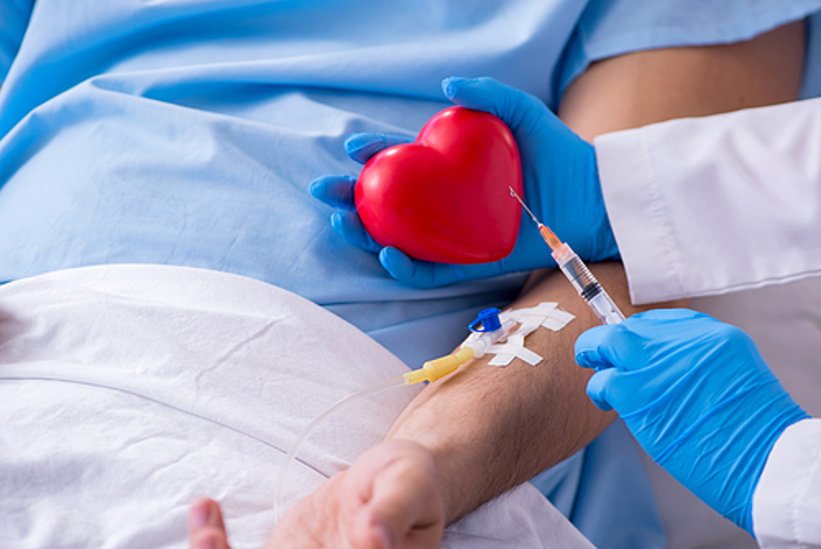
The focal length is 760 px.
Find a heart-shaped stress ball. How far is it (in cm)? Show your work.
Position in the image: (445, 191)
Endpoints: (363, 222), (519, 161)
Size in the image = √((519 − 363)² + (222 − 161)²) = 168 px
Real size ≈ 9.0 cm
Depth = focal length × real size / size in the image = 760 × 9.0 / 168 = 40.7 cm
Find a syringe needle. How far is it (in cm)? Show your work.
Position in the image: (541, 226)
Endpoints: (508, 186), (559, 247)
Size in the image = √((559 − 508)² + (247 − 186)²) = 80 px
Real size ≈ 4.1 cm
Depth = focal length × real size / size in the image = 760 × 4.1 / 80 = 38.9 cm
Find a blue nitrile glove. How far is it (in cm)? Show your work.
Position in the image: (544, 189)
Endpoints: (314, 196), (596, 179)
Size in the image = √((596 − 314)² + (196 − 179)²) = 283 px
Real size ≈ 17.0 cm
Depth = focal length × real size / size in the image = 760 × 17.0 / 283 = 45.7 cm
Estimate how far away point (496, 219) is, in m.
0.42
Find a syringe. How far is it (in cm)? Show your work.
Position in the image: (577, 273)
Endpoints: (509, 188), (618, 322)
Size in the image = √((618 − 509)² + (322 − 188)²) = 173 px
Real size ≈ 9.0 cm
Depth = focal length × real size / size in the image = 760 × 9.0 / 173 = 39.5 cm
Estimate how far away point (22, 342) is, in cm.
37.7
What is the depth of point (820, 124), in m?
0.44
